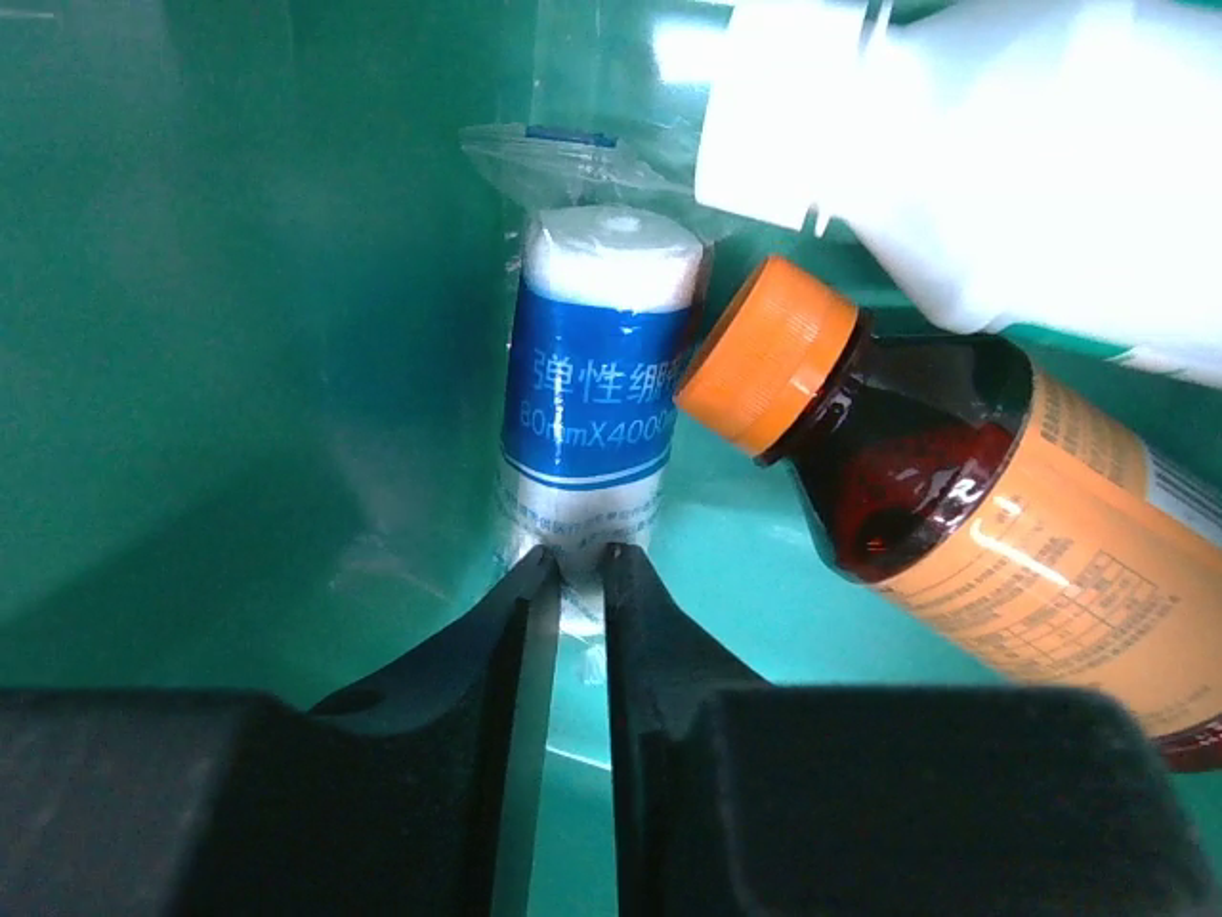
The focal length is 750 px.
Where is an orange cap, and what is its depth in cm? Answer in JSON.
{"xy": [766, 362], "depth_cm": 10.7}
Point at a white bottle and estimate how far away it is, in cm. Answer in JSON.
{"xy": [1020, 153], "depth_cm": 8.1}
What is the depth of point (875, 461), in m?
0.11
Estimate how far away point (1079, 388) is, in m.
0.13
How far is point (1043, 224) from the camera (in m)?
0.08
